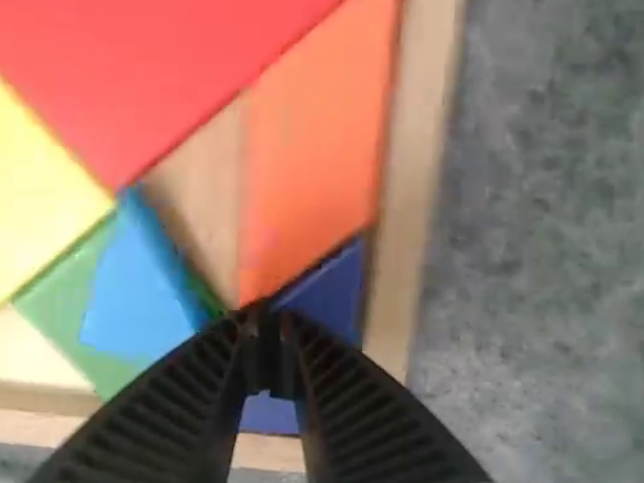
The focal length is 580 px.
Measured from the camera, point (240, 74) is 114 mm away.
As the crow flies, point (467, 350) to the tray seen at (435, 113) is 58 mm.
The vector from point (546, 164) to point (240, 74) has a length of 68 mm.
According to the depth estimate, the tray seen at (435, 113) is 119 mm from the camera.
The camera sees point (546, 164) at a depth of 129 mm.
